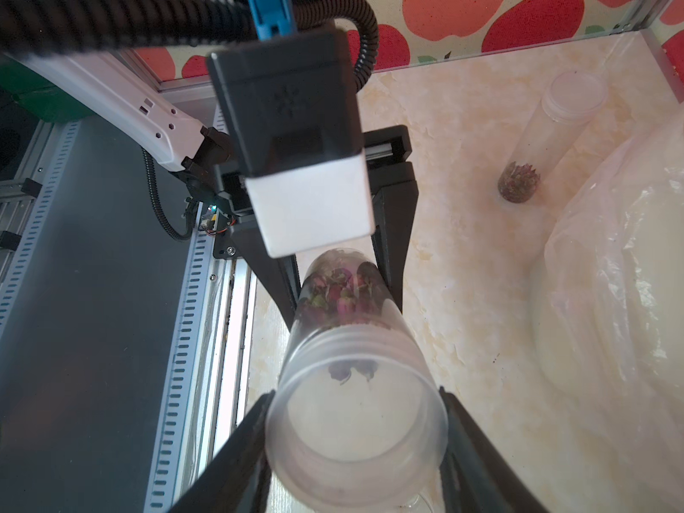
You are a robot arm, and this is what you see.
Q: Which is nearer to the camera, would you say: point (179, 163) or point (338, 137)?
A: point (338, 137)
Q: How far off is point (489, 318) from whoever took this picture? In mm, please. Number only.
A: 392
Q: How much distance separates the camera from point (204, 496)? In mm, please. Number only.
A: 59
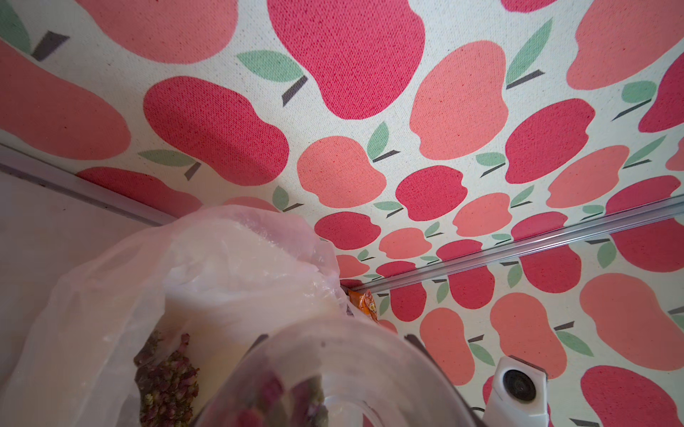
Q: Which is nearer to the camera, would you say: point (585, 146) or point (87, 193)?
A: point (87, 193)
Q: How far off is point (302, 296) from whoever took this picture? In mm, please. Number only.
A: 270
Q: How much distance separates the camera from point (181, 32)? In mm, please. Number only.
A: 226
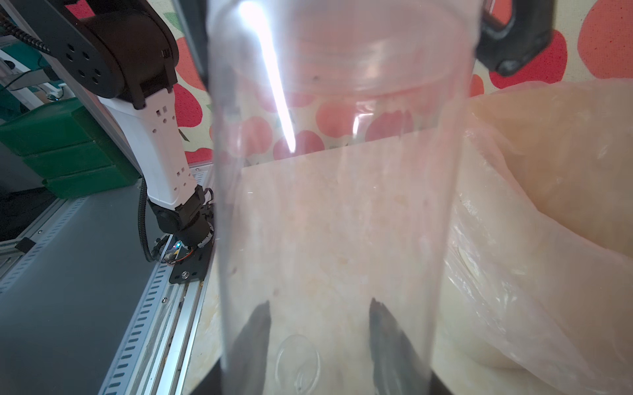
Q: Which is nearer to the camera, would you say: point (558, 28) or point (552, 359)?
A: point (552, 359)
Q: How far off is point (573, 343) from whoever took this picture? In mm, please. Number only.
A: 124
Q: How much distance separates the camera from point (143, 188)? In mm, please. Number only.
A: 351
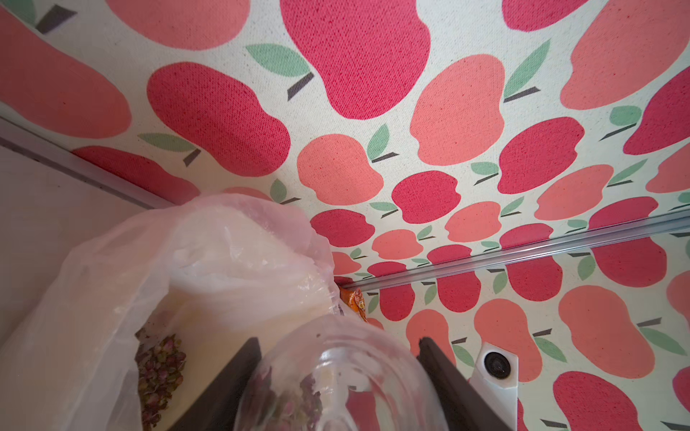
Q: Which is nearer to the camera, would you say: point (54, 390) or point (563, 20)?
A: point (54, 390)
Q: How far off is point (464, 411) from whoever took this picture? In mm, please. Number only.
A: 61
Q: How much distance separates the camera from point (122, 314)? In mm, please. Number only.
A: 115
